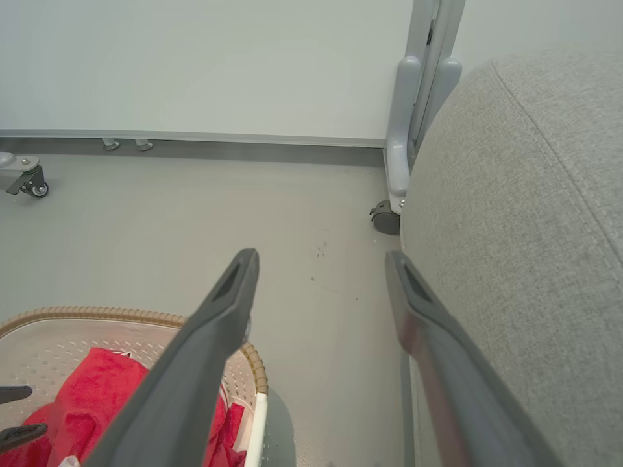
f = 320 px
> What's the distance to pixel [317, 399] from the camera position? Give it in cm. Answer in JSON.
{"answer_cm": 39.9}
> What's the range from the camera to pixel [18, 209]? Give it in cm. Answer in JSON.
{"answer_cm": 64.7}
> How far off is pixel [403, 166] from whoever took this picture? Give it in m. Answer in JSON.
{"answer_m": 0.592}
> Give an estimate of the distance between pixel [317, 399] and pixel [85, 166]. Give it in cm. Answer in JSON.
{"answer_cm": 74.6}
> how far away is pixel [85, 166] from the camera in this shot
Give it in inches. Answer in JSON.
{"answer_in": 29.3}
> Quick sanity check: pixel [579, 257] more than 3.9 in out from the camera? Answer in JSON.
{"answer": true}
